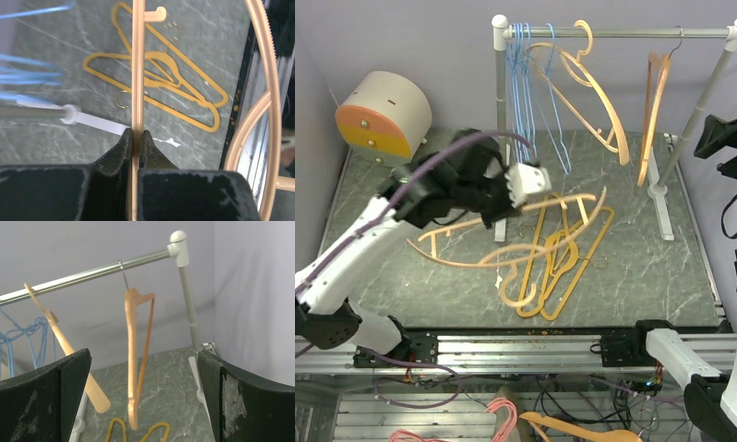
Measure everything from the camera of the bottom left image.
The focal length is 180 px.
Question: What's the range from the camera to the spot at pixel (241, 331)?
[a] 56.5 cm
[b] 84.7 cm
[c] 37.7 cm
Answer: [a]

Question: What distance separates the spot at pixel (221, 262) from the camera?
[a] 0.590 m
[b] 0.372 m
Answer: [a]

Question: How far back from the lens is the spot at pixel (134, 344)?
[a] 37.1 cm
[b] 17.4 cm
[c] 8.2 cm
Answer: [a]

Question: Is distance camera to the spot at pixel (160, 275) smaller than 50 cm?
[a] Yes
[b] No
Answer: [b]

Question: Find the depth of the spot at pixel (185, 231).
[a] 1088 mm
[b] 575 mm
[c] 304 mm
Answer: [b]

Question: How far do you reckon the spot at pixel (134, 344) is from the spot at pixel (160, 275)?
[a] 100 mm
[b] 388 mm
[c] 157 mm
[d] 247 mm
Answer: [b]

